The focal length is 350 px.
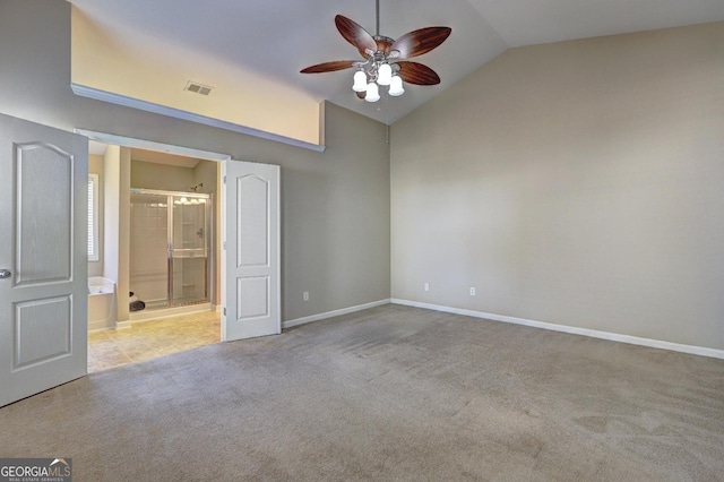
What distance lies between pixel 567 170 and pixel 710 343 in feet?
7.92

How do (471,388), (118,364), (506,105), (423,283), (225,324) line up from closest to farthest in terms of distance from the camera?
(471,388)
(118,364)
(225,324)
(506,105)
(423,283)

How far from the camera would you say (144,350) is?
12.9 ft

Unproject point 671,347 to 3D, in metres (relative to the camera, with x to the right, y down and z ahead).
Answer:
(3.45, 1.19, 3.86)

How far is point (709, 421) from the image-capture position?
237 centimetres

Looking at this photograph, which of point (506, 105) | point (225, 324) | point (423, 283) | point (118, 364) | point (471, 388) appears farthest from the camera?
point (423, 283)

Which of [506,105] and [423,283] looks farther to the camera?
[423,283]

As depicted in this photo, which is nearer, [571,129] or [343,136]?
[571,129]

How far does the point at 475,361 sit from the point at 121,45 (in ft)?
15.8

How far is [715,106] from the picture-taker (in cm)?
362

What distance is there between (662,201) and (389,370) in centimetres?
359

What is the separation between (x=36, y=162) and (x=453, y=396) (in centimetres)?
384

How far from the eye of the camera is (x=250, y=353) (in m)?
3.76

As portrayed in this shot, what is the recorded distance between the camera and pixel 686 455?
2.01m

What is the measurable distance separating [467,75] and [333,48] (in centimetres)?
234

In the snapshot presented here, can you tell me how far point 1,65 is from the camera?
2.76 meters

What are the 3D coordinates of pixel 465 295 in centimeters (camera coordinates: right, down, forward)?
(165, 87, 550)

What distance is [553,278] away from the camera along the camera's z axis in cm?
467

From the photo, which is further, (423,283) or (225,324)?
(423,283)

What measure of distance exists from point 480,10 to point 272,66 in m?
2.56

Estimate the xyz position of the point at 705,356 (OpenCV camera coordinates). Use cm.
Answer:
(362, 122, 365)

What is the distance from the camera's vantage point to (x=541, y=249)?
4.77 m

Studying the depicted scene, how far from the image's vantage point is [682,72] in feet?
12.4
